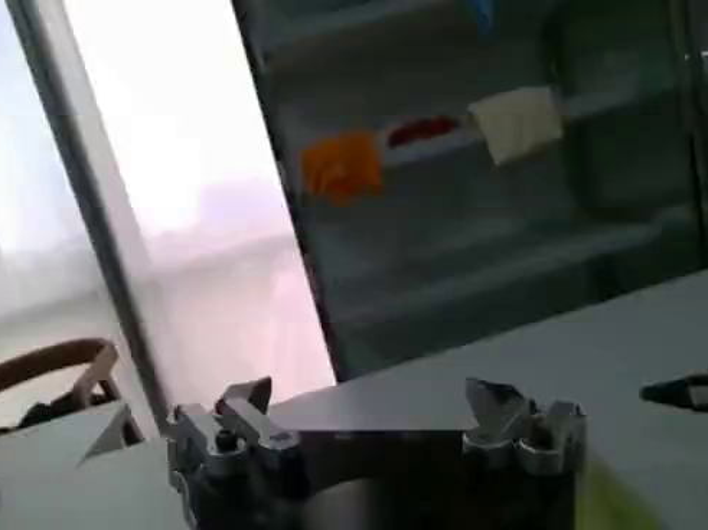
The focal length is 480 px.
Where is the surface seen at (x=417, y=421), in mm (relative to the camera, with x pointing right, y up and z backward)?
(67, -165, -501)

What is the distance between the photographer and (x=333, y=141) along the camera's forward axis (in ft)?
3.671

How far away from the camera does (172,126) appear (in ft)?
5.294

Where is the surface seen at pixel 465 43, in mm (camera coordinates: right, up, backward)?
(349, 696, -1510)

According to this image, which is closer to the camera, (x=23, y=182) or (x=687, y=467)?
(x=687, y=467)

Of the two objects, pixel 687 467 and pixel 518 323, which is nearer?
pixel 687 467

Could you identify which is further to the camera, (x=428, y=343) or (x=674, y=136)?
(x=428, y=343)

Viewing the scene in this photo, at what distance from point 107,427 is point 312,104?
110.3 cm

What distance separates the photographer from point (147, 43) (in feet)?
5.144

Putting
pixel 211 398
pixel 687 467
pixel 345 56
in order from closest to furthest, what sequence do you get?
pixel 687 467 < pixel 345 56 < pixel 211 398

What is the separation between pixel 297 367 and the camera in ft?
5.800

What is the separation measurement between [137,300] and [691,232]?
171.0 centimetres

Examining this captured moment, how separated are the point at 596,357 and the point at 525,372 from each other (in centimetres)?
7.8

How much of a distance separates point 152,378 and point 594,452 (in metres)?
1.665

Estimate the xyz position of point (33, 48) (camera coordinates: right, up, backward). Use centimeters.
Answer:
(-105.9, 71.8, -153.9)

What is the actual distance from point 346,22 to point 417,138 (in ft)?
1.080

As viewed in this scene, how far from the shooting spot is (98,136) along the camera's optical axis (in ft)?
5.274

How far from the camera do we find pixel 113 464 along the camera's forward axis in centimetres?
58.1

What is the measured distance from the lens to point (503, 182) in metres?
1.559

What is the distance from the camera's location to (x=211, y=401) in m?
1.774

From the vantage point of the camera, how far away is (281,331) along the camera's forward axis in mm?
1749

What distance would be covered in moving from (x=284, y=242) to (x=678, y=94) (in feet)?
3.914

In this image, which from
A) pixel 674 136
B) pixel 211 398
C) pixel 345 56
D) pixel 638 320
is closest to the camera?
pixel 638 320
